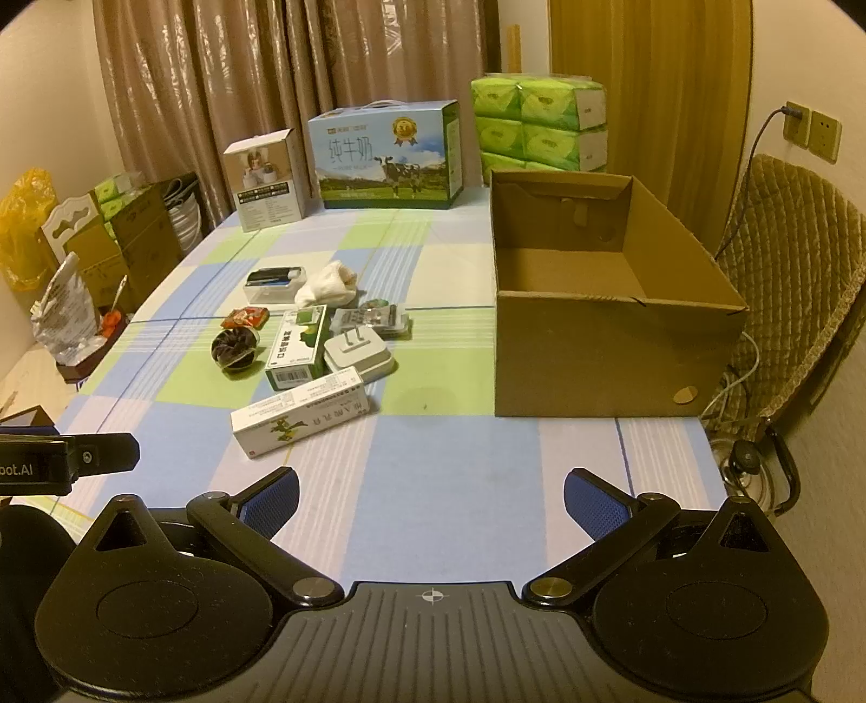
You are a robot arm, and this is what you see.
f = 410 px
Input: Which way should the carton located at (617, 316) slide to reach the nearer side edge of the photo, left or right?
Output: Right.
Input: Does hugging the right side of the frame give less or more clearance from the carton located at (617, 316) than hugging the left side?
Output: Less.
Input: The white box located at (271, 423) never gets reached by a sideways scan starting at the image centre if the scan goes which way, right or left?
Output: Right.
